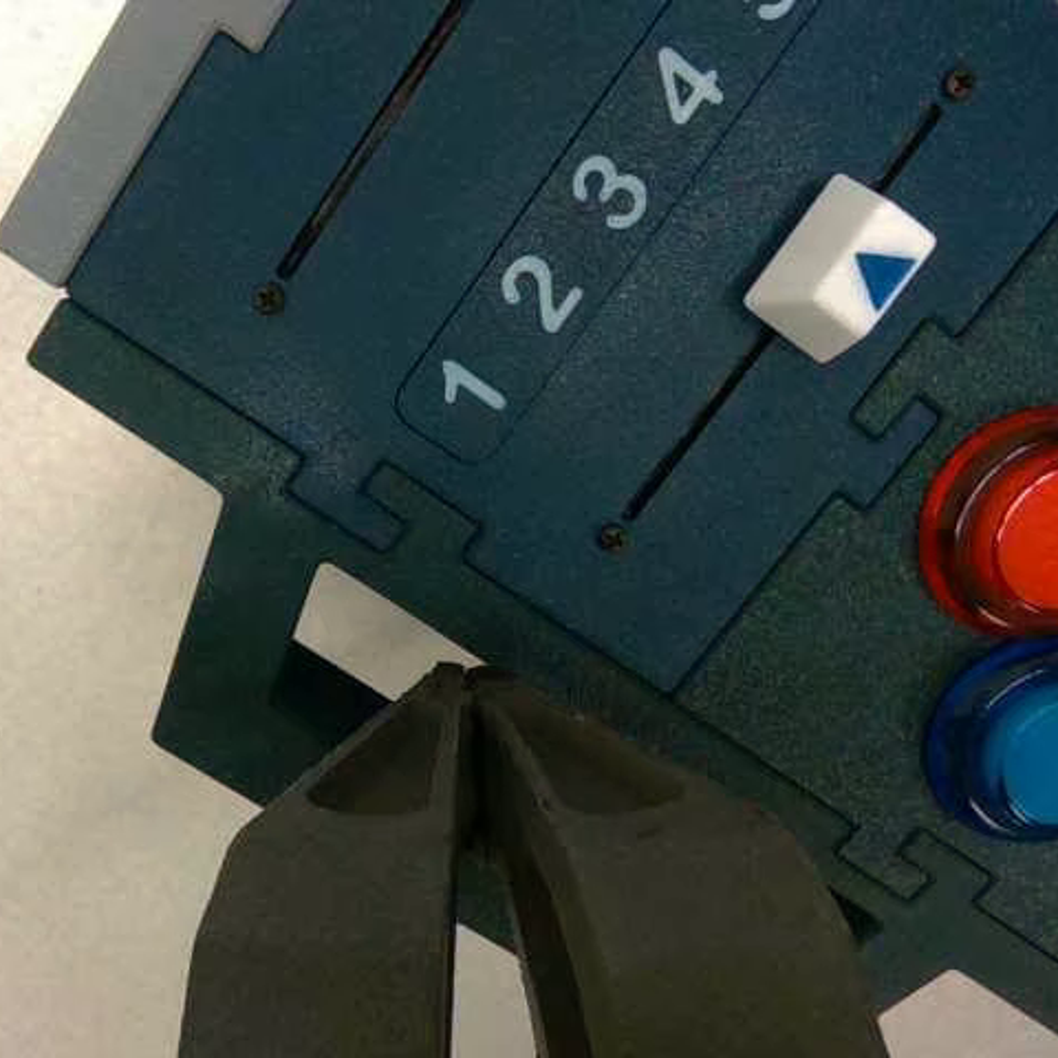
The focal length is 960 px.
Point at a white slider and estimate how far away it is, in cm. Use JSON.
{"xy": [840, 267], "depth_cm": 10.3}
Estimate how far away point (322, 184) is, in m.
0.109
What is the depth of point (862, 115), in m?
0.112
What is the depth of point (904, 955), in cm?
14.6
